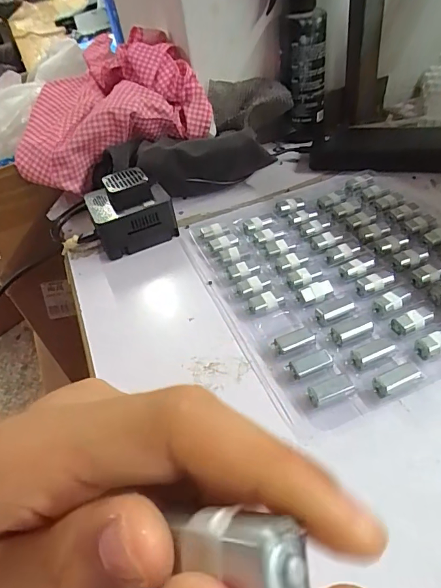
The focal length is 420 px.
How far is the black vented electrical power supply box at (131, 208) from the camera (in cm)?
43.8
